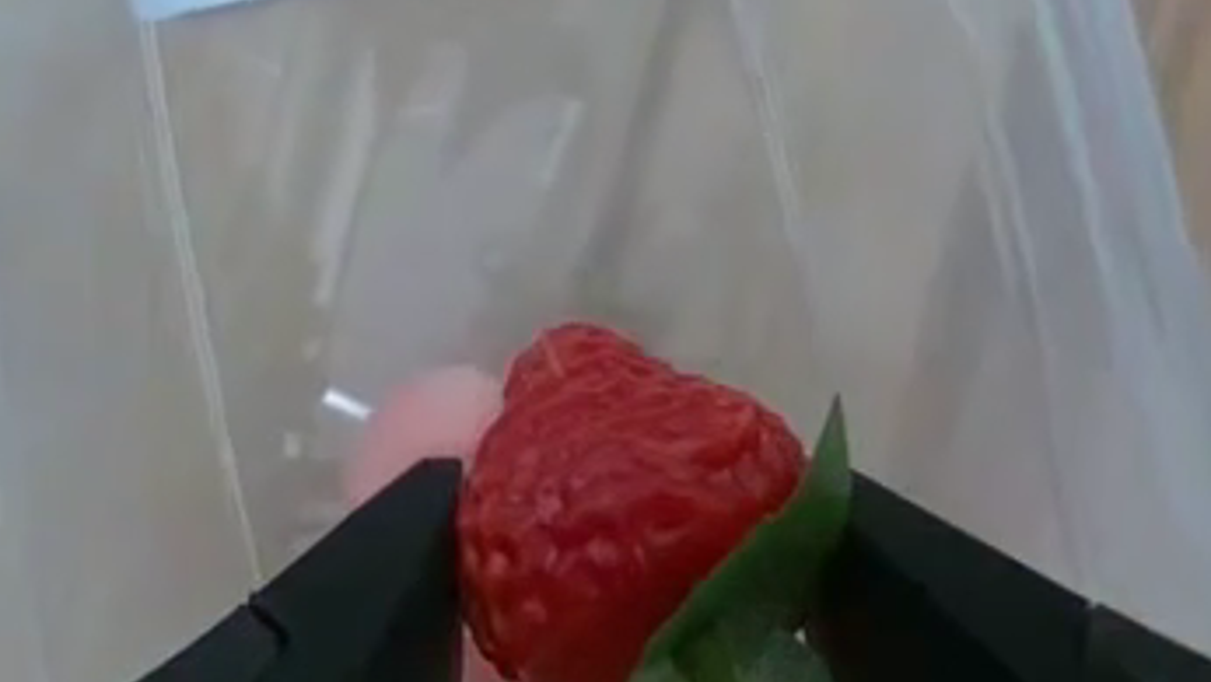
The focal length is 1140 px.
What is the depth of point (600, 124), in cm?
15.3
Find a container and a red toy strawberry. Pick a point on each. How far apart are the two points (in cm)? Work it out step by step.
Container: at (208, 159), depth ≈ 15.4 cm
Red toy strawberry: at (652, 526), depth ≈ 8.6 cm
Gap in the image plane ≈ 6.6 cm
Depth gap = 15.4 − 8.6 = 6.8 cm
Distance = √(gap in the image plane² + depth gap²) = √(6.6² + 6.8²) = 9.5 cm
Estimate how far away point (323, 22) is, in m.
0.155
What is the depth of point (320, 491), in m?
0.151
